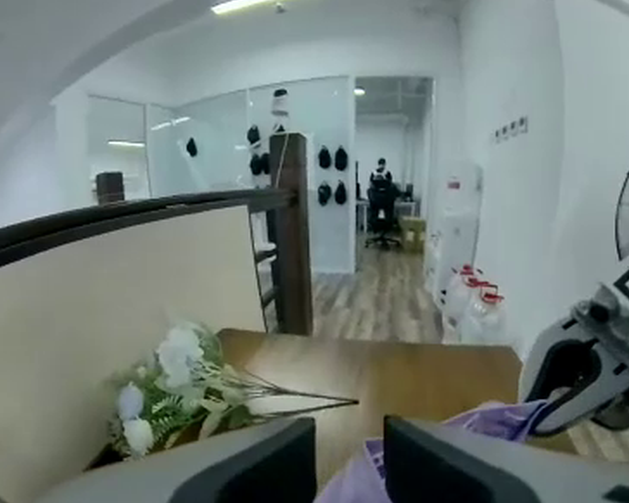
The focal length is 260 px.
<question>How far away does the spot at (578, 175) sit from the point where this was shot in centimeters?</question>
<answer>In this image, the depth of the spot at (578, 175) is roughly 74.9 centimeters.</answer>
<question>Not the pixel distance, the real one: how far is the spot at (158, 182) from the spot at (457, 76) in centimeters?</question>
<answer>The distance of the spot at (158, 182) from the spot at (457, 76) is about 383.6 centimeters.</answer>
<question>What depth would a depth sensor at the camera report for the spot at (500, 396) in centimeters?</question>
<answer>The spot at (500, 396) has a depth from the camera of 28.3 centimeters.</answer>
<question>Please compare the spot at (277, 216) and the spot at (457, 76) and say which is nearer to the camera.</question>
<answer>Of the spot at (277, 216) and the spot at (457, 76), the shallower in depth is the spot at (277, 216).</answer>
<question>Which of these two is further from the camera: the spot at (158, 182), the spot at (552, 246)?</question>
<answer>When the spot at (158, 182) and the spot at (552, 246) are compared by camera distance, the farther is the spot at (158, 182).</answer>
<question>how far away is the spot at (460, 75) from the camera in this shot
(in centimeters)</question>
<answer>The camera is separated from the spot at (460, 75) by 241.5 centimeters.</answer>
